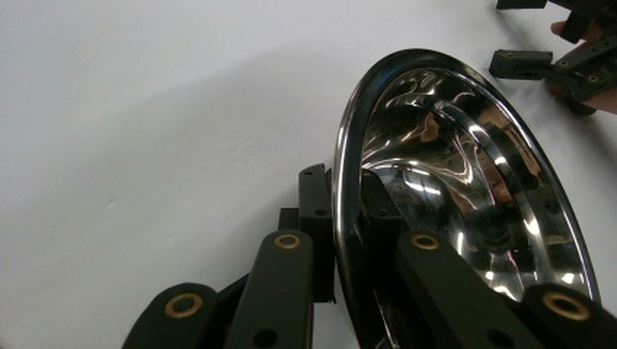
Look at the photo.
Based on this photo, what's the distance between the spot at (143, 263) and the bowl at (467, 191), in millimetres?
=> 163
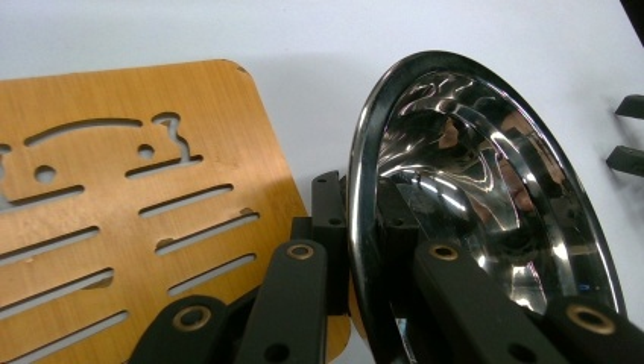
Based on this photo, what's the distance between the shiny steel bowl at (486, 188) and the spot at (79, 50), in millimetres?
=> 197
